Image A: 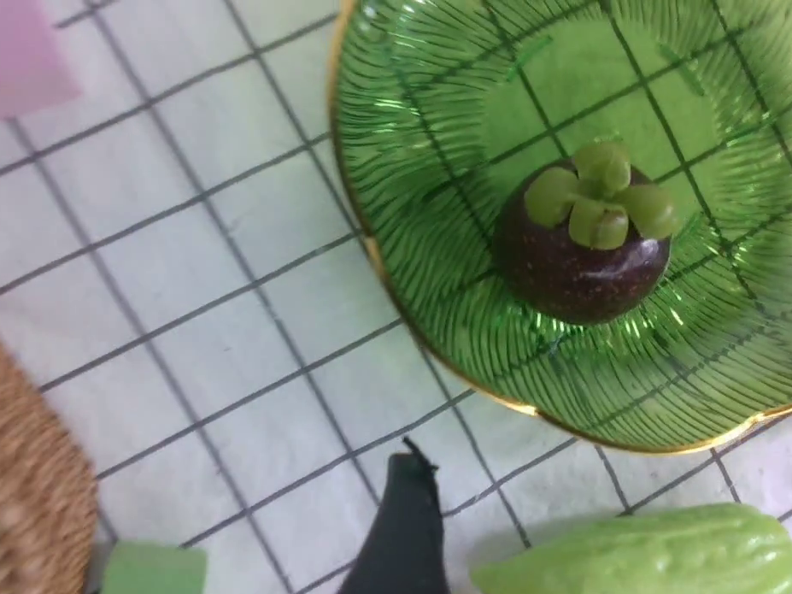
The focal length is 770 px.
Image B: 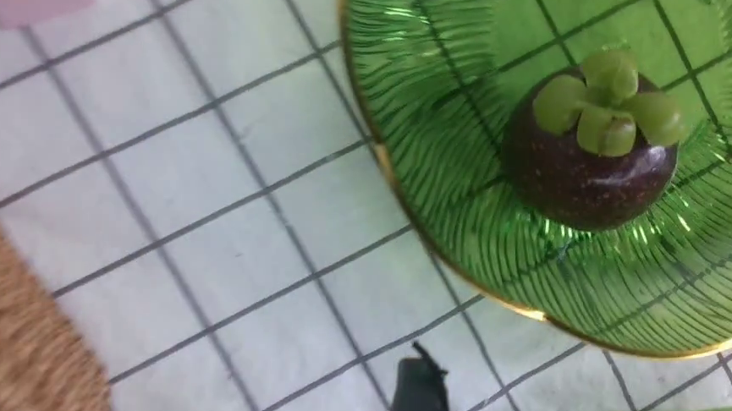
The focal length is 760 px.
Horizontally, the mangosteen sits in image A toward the right.
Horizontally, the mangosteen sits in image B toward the right.
